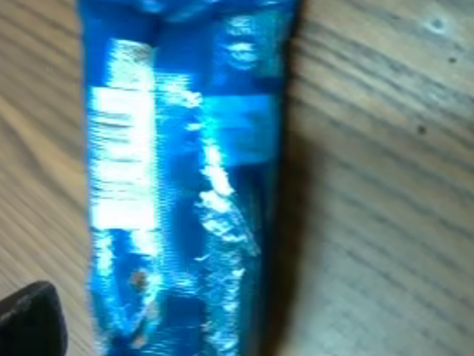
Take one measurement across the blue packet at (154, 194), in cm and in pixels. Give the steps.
True size ≈ 5.1 cm
Endpoints: (89, 197), (274, 190)
Size in pixels = √((274 − 89)² + (197 − 190)²) = 185 px
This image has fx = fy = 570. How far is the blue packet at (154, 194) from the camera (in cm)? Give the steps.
Depth = focal length × true size ÷ size in pixels = 570 × 5.1 ÷ 185 = 15.7 cm
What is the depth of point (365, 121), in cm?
15.5
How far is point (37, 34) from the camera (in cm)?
18.8
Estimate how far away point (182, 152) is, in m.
0.145
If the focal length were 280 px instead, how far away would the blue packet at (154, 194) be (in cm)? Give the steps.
Depth = focal length × true size ÷ size in pixels = 280 × 5.1 ÷ 185 = 7.7 cm
